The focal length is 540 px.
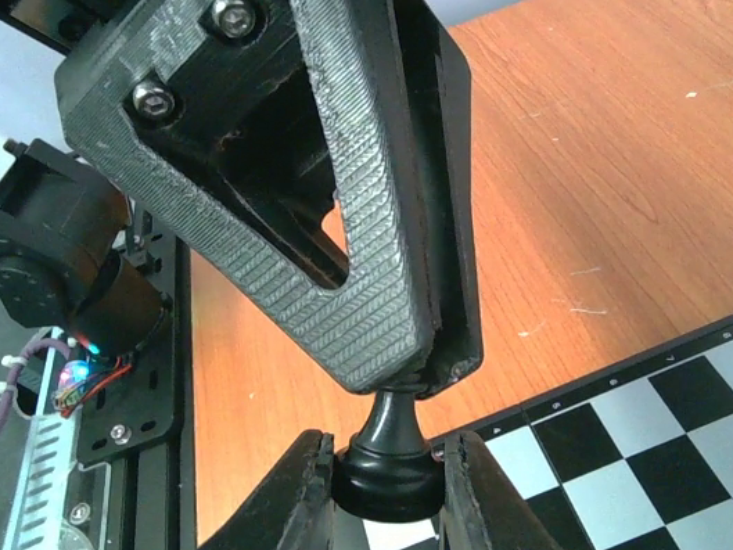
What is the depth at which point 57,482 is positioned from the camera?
359mm

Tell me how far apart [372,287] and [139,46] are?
57mm

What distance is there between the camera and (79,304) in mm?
338

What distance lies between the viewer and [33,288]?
1.006 feet

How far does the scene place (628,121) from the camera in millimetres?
406

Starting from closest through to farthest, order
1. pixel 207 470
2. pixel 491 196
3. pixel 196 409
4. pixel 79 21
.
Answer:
pixel 79 21, pixel 207 470, pixel 196 409, pixel 491 196

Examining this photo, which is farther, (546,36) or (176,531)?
(546,36)

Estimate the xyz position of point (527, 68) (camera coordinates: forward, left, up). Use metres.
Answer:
(0.482, -0.146, 0.187)

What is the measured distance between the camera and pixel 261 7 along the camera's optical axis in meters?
0.09

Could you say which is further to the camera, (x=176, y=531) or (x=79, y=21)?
(x=176, y=531)

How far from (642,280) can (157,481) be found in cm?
32.1

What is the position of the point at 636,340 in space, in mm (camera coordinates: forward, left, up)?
(301, -153, -37)

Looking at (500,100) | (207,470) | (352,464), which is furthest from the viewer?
(500,100)

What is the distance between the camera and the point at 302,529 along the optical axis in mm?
69

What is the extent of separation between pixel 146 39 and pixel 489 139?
382 millimetres

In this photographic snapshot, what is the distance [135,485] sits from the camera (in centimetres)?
34.5

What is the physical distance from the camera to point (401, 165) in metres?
0.08

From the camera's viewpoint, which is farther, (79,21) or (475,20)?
(475,20)

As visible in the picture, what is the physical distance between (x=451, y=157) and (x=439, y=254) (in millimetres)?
20

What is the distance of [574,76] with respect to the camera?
1.498ft

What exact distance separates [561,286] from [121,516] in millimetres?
303

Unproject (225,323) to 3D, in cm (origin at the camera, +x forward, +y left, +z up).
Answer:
(39.9, 10.3, -3.5)

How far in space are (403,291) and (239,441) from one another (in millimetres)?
292
